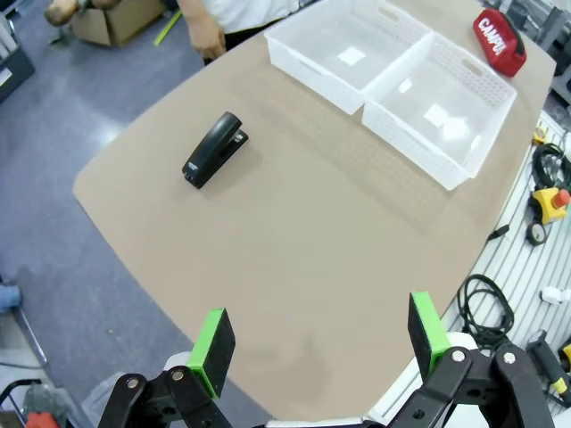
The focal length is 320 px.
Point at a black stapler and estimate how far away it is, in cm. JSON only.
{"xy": [215, 150], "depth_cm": 45.9}
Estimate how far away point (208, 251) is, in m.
0.454
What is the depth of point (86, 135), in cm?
159.9
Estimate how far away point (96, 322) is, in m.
1.243
